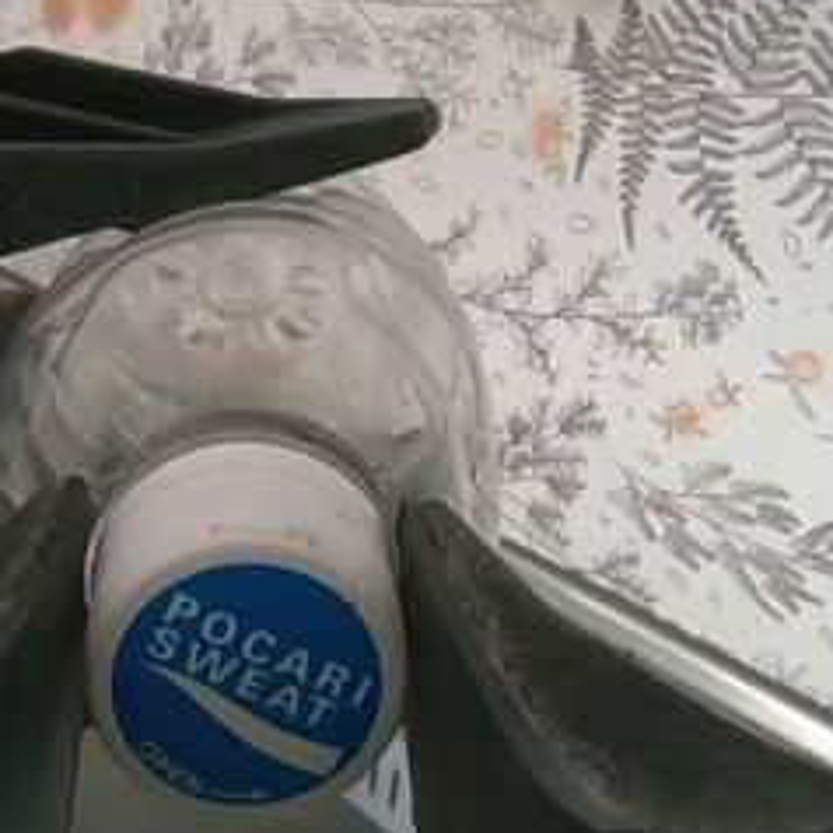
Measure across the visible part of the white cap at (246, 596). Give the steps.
Actual size ≈ 3.5 cm
Endpoints: (246, 439), (246, 810)
Size in the image = 810 - 439 = 371 px
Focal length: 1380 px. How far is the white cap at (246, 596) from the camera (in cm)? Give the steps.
Depth = focal length · actual size / size in the image = 1380 · 3.5 / 371 = 13.0 cm
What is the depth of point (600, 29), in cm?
41.0
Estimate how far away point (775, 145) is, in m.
0.370
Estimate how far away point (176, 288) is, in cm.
17.3
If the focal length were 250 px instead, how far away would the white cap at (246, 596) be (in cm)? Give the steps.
Depth = focal length · actual size / size in the image = 250 · 3.5 / 371 = 2.4 cm
